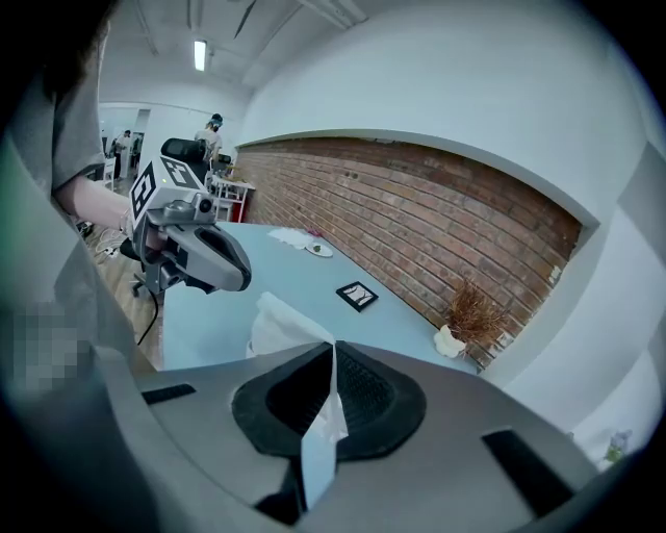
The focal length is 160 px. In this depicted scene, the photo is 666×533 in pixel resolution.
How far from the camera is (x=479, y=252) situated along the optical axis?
47.4 cm

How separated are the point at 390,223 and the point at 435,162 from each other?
0.349 meters

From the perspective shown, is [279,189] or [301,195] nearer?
[301,195]

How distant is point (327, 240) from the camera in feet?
3.359

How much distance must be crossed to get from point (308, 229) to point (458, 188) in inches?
34.15

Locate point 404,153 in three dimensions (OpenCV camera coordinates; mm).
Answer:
(340, -548, 644)

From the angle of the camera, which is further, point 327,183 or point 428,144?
point 327,183

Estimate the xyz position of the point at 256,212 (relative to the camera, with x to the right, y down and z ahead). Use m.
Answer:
(-1.075, -0.707, 1.955)

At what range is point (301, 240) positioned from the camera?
0.827 meters

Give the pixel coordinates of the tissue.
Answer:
[278,325]

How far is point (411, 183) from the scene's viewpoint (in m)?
0.641

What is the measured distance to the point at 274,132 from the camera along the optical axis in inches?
53.40

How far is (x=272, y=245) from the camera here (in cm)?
68.1

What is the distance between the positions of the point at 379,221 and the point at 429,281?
378 mm

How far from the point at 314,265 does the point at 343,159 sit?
2.422 ft

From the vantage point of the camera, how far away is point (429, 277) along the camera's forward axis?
0.614 meters

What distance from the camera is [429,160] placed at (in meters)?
0.569
